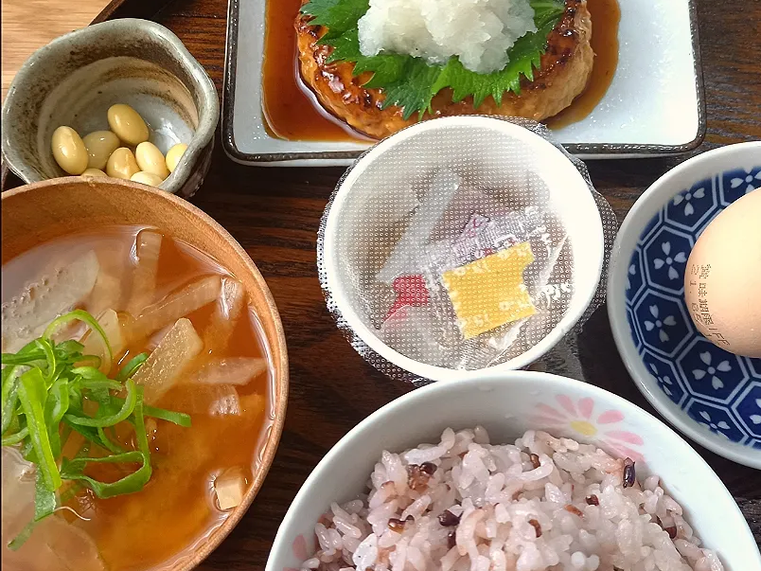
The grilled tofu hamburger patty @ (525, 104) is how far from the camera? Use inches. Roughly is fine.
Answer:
15 inches.
